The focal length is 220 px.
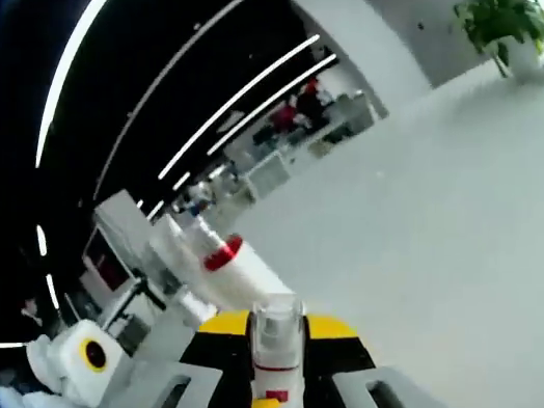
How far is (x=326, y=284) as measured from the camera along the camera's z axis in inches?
10.24

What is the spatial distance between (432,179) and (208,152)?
4.531 m

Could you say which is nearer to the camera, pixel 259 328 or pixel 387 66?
pixel 259 328

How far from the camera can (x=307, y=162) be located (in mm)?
2346

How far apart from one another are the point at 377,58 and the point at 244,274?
2807 mm

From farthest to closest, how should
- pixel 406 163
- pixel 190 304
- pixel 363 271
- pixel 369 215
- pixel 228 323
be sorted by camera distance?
1. pixel 406 163
2. pixel 369 215
3. pixel 363 271
4. pixel 190 304
5. pixel 228 323

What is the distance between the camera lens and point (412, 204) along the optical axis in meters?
0.266

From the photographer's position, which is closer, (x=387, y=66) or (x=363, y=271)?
(x=363, y=271)

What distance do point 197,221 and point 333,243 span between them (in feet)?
0.722

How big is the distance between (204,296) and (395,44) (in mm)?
3003

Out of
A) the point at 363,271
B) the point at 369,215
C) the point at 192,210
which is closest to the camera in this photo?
the point at 363,271

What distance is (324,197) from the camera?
536 mm

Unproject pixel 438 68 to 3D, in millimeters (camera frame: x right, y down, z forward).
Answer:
(2167, -1844, 1863)

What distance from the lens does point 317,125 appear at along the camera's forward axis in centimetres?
375.5

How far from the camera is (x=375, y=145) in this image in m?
0.616

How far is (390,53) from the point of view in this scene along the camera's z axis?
6.170 feet

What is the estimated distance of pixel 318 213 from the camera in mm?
479

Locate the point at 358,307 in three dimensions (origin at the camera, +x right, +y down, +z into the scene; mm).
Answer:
(87, 104, 193)

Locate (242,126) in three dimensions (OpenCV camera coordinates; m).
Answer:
(-0.590, -1.540, 4.152)

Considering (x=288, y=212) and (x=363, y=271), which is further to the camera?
(x=288, y=212)

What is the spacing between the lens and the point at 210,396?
1.66 inches

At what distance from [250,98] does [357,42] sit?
8.124 feet

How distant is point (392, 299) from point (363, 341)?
48 mm
